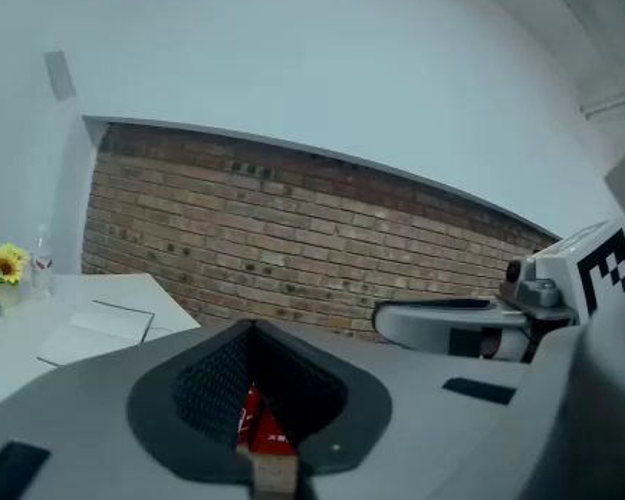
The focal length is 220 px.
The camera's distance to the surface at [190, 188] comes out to 79.8 cm.
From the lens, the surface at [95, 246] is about 72.6 cm away.
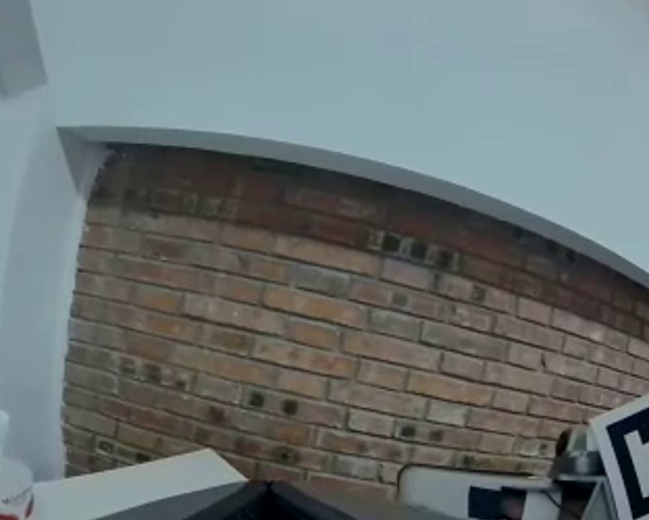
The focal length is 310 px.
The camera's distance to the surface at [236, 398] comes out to 63.7 cm.
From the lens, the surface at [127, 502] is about 35.1 cm away.
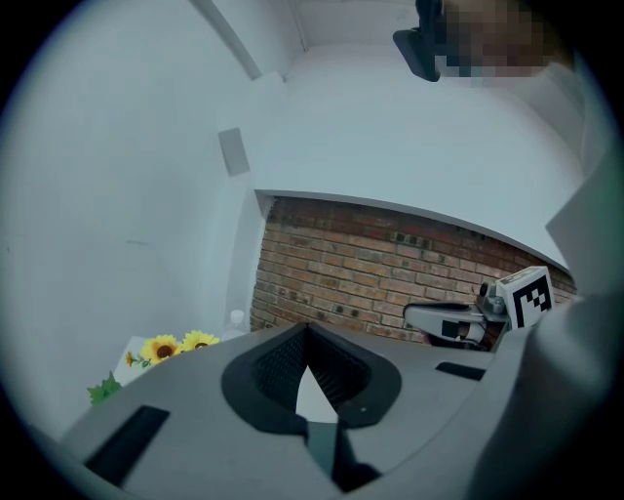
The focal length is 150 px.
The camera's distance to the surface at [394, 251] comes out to 65.9 cm.
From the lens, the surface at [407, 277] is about 63.3 cm away.
